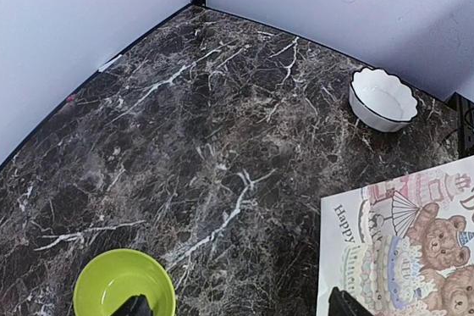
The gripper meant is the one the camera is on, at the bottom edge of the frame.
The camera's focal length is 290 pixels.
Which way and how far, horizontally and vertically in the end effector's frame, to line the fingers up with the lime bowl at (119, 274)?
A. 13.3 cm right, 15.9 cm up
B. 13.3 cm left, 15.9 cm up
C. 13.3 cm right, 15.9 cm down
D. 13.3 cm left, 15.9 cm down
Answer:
D
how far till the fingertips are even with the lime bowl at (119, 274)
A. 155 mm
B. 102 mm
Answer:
A
